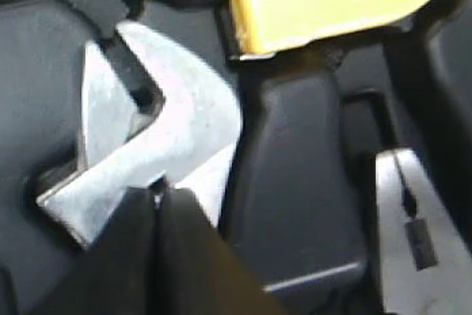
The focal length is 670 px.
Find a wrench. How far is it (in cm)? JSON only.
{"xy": [155, 140], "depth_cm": 13.5}
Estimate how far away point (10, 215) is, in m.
0.140
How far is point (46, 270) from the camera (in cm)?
14.1
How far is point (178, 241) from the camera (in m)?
0.095
